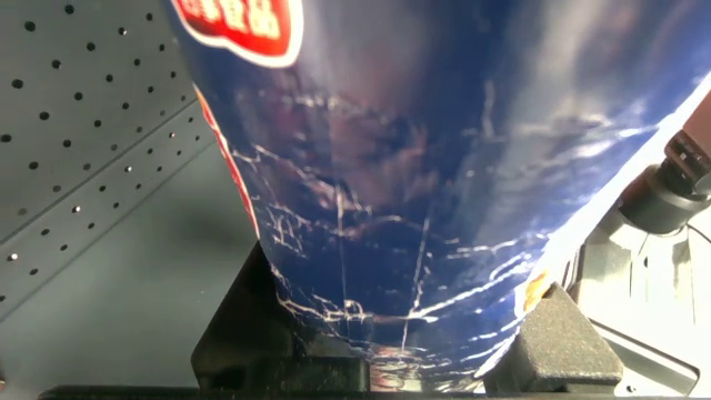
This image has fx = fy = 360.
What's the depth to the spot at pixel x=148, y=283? 29 cm or so.
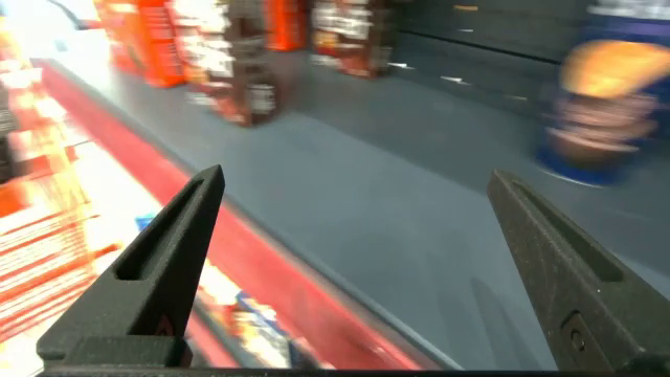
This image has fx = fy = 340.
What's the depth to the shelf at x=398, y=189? 28 cm or so.
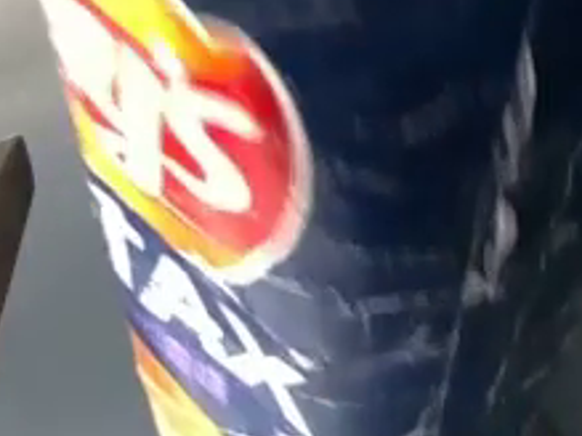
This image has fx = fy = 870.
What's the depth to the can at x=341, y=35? 7 cm or so.
